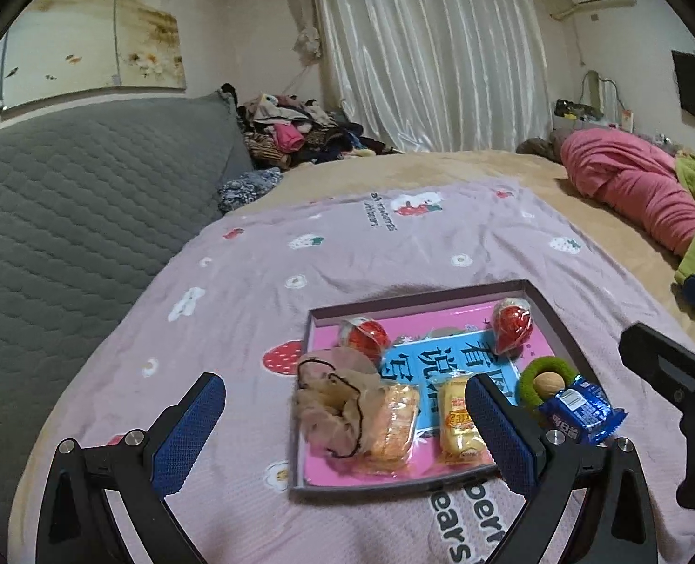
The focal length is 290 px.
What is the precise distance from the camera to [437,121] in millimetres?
2127

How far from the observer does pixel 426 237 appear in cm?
52.9

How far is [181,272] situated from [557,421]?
692 mm

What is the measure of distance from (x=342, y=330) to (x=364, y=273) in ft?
0.55

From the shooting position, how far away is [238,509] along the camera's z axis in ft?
0.61

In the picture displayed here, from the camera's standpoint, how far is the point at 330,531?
0.17 metres

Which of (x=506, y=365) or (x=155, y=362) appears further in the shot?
(x=155, y=362)

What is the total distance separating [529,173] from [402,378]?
107.2cm

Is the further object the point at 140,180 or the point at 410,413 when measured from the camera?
the point at 140,180

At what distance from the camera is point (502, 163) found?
42.62 inches

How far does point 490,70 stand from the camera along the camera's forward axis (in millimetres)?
1881

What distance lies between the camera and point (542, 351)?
277 millimetres

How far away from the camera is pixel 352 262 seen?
494mm

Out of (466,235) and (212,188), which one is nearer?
(466,235)

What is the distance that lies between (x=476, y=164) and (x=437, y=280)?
92.7 cm

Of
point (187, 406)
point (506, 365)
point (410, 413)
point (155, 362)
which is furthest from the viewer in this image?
point (155, 362)

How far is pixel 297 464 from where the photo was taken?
8.32 inches

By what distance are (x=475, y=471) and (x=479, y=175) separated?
99.8cm

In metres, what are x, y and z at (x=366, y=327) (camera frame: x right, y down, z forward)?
(0.020, 0.047, 0.294)

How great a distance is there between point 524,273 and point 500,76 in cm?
272.0

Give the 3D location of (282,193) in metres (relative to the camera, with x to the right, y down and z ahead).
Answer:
(-0.255, -0.349, 1.077)

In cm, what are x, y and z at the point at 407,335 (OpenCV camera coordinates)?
(7.4, 6.6, 34.7)

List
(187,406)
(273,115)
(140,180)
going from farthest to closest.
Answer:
(273,115) → (140,180) → (187,406)
